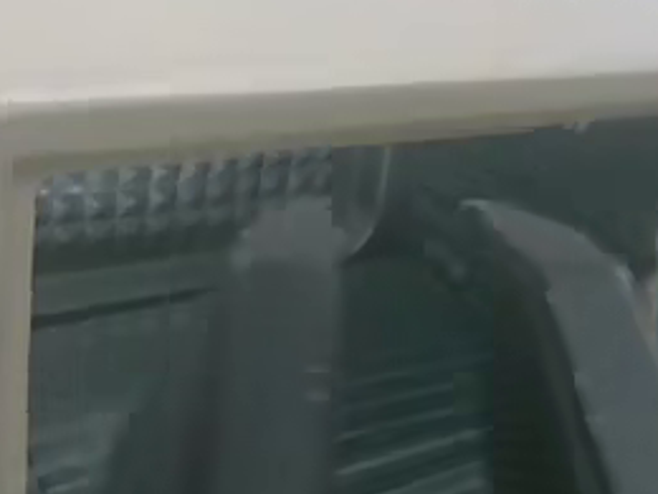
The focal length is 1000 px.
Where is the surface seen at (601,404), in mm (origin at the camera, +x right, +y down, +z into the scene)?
(18, 10, 66)

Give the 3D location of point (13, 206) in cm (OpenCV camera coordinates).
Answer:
(-5.6, -0.7, 17.8)

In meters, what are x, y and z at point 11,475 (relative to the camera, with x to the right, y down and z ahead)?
(-0.062, 0.044, 0.198)

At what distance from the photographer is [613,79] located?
0.230 m

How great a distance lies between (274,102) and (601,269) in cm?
12.1

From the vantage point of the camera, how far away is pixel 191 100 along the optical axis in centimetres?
18.3

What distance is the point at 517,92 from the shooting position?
22.0cm

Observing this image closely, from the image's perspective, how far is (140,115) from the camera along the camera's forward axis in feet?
0.588

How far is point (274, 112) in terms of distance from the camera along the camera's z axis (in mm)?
193

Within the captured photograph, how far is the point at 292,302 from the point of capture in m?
0.076

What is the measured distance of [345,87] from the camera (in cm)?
19.9

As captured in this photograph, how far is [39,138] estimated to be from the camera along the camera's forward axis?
17.4 cm

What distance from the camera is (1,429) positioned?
0.634ft
